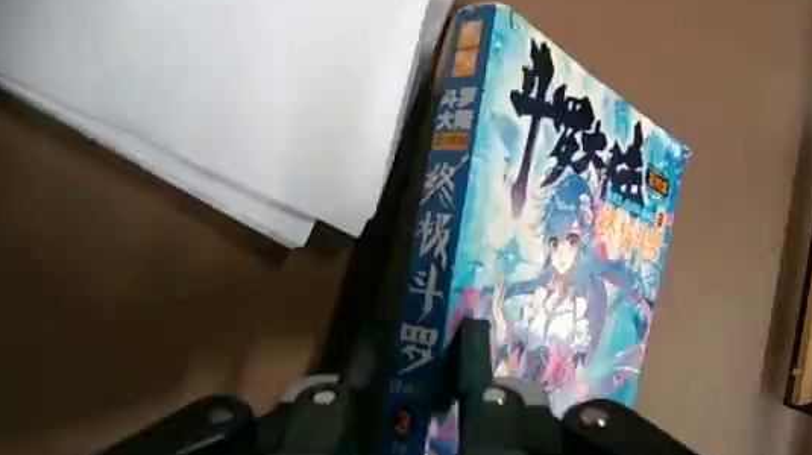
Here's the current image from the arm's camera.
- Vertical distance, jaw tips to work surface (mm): 36
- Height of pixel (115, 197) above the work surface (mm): 0
